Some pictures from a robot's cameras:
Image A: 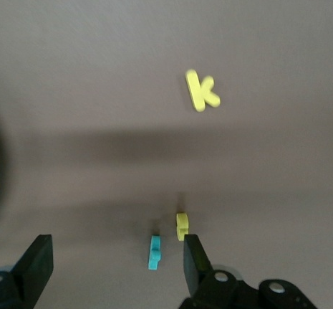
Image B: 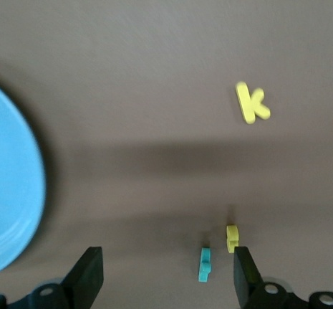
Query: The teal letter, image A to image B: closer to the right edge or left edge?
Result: right edge
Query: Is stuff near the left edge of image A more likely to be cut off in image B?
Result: no
